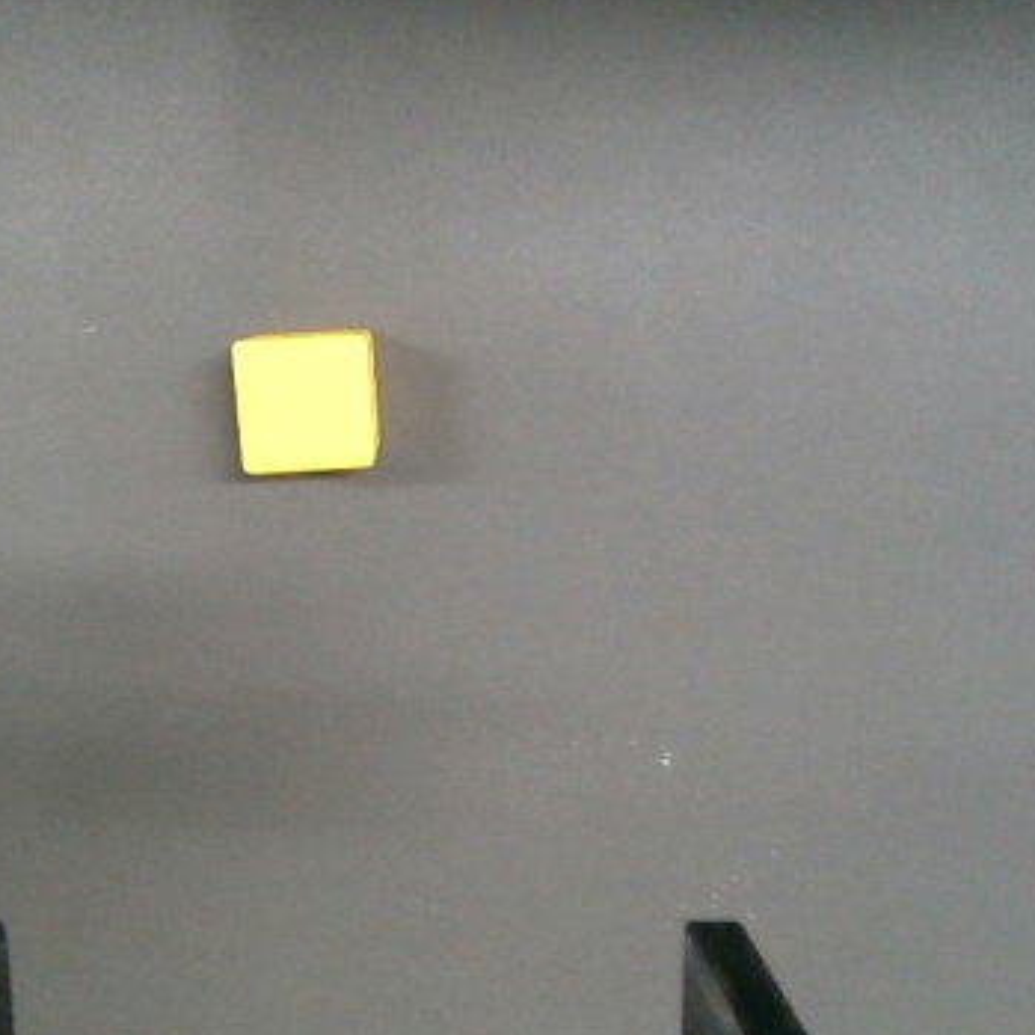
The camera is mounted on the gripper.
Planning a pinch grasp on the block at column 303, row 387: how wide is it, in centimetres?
Side to side, the width of the block at column 303, row 387 is about 5.1 cm.

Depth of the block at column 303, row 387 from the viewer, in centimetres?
In this image, the depth of the block at column 303, row 387 is roughly 42.8 cm.

